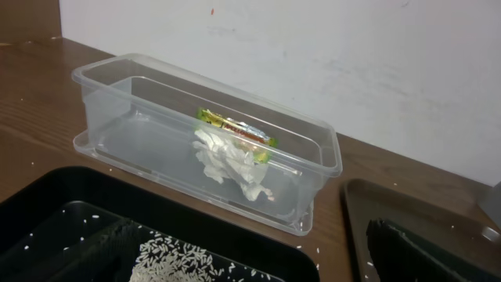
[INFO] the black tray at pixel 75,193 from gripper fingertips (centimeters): 24.6
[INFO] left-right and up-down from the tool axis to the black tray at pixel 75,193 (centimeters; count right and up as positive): (-18.2, -9.0)
